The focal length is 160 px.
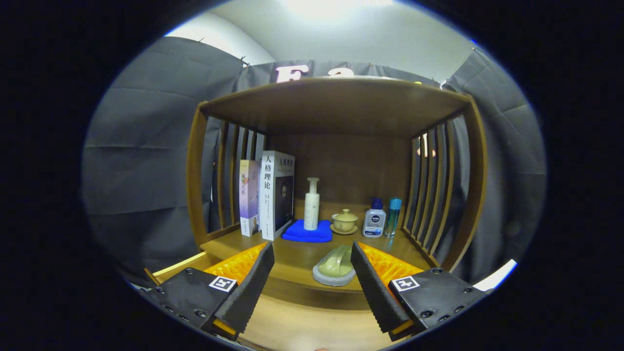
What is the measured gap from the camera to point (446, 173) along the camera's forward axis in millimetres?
249

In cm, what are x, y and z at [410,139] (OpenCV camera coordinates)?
(32.3, -17.0, 46.7)

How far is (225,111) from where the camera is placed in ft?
1.012

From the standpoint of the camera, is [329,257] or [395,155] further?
[395,155]

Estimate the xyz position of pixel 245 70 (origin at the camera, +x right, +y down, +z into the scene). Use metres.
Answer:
(-0.629, -1.135, 0.973)

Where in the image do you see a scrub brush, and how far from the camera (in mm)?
(336, 267), 235 mm

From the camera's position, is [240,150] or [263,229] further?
[240,150]

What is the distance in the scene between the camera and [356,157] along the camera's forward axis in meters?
0.531

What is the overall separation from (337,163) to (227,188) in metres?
0.368

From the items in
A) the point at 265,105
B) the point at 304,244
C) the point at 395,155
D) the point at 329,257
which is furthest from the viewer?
the point at 395,155

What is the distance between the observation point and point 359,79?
193 millimetres

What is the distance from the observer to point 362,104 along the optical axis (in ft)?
0.909

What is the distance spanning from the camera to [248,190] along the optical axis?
1.290 feet

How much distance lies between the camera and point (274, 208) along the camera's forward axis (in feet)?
1.323

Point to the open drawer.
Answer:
(292,324)

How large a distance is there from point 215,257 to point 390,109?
0.540 metres

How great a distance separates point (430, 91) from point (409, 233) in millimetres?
444

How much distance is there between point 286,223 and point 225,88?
1218mm

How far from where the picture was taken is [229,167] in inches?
16.38
